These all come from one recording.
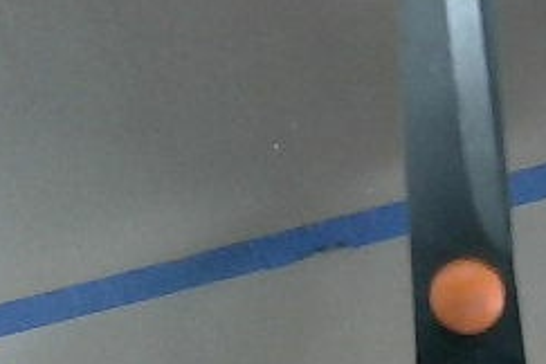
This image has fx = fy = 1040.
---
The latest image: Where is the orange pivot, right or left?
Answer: right
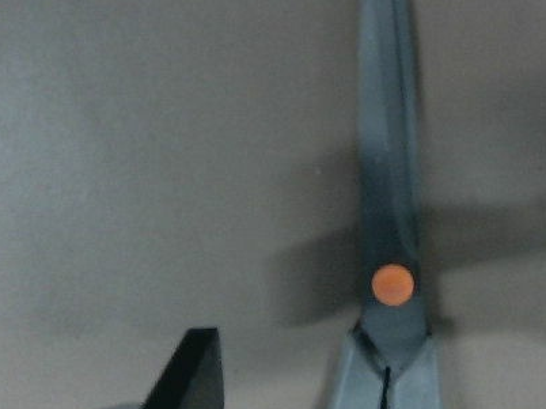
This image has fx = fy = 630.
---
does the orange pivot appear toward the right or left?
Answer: right
